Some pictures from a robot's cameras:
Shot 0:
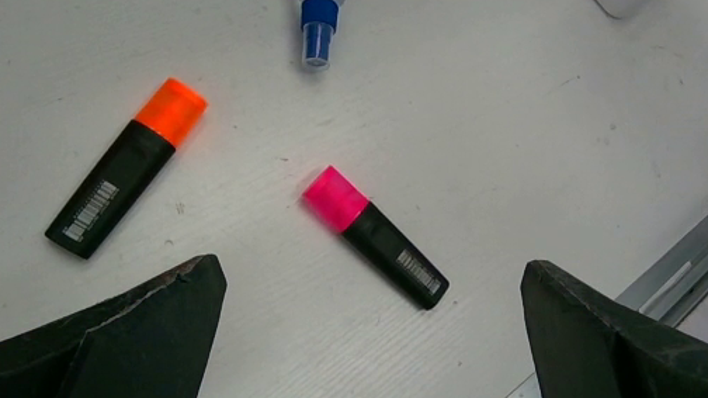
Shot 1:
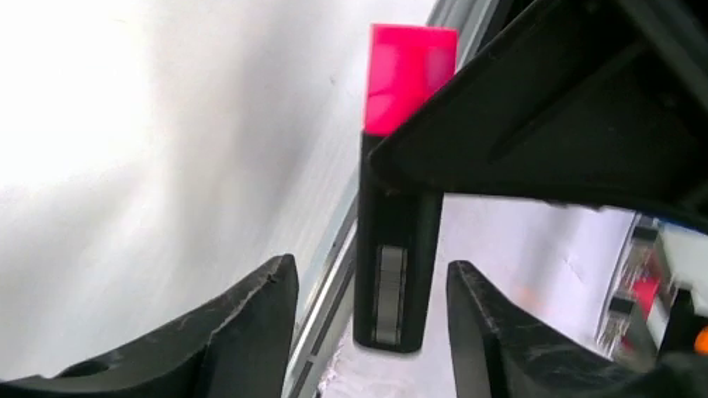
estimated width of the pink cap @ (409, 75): 2.2 centimeters
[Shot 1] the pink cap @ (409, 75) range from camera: 15.4 centimeters
